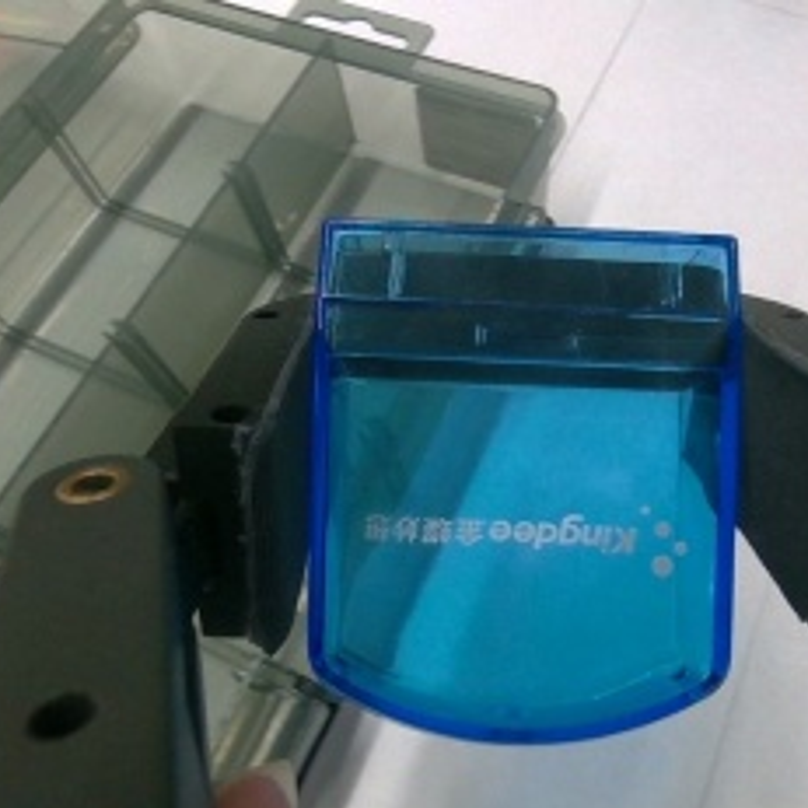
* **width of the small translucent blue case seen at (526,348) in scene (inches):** 2.1
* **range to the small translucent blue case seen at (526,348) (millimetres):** 98
